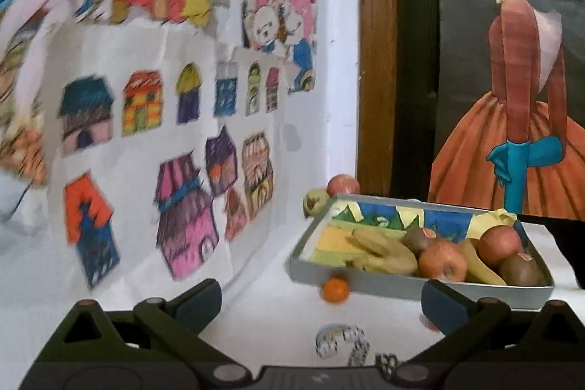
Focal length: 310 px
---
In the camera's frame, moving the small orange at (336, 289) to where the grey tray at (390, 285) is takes 6.4cm right, 0.2cm up and 0.5cm forward.
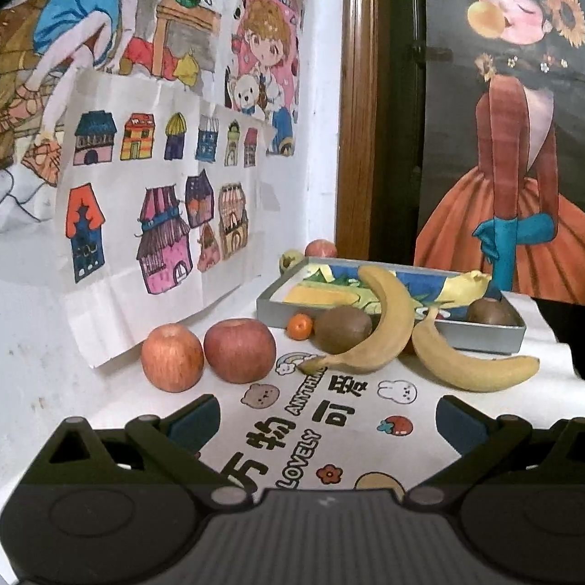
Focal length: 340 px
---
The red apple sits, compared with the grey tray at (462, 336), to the left in the photo.
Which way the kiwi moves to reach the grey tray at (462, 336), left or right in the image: right.
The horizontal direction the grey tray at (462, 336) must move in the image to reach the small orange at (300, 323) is left.
